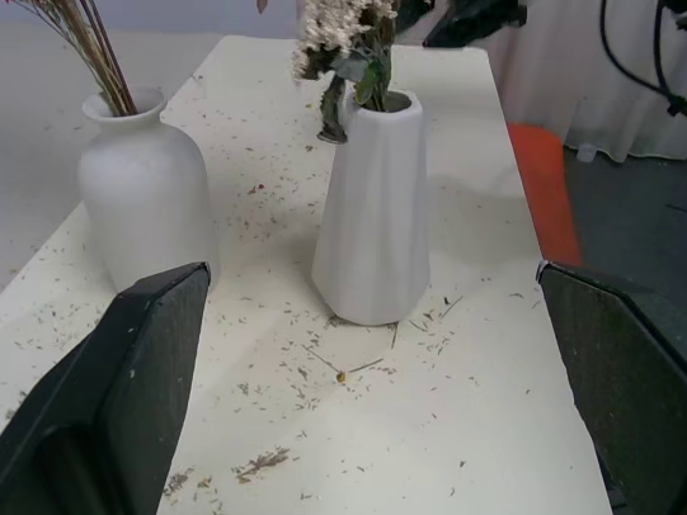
Input: Which of the rounded white vase at column 141, row 197 and point column 231, row 331 is at the greater distance from the camera?
Output: point column 231, row 331
Input: Depth of point column 414, row 411 minus depth of point column 638, row 406?
Output: 206 mm
Input: depth of point column 128, row 103
Output: 271 mm
Input: Estimate depth: point column 438, row 371.
Output: 301 mm
Input: What's the distance from my viewpoint to point column 481, row 13?
Output: 297 mm
Input: I want to know how far point column 512, row 13 is from the camera.
Output: 303 mm
